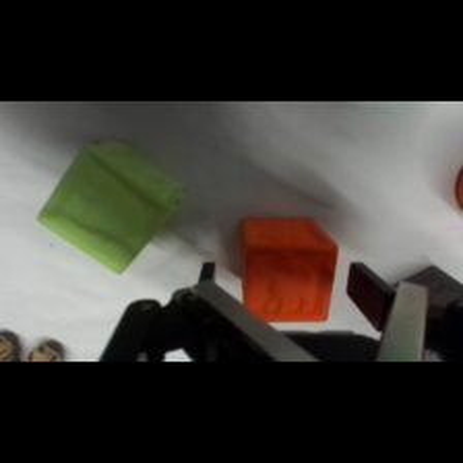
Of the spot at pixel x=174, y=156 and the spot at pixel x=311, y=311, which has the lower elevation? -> spot at pixel x=174, y=156
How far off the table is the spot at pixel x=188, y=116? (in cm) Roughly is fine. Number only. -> 0
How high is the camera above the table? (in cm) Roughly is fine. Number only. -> 18
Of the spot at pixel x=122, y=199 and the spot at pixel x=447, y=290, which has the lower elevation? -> spot at pixel x=447, y=290
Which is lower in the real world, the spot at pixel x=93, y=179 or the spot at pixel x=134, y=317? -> spot at pixel x=93, y=179
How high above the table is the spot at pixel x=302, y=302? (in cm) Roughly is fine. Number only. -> 5
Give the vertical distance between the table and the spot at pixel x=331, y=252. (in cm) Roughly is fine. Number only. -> 5
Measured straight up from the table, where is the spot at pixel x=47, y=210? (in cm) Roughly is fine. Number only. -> 5
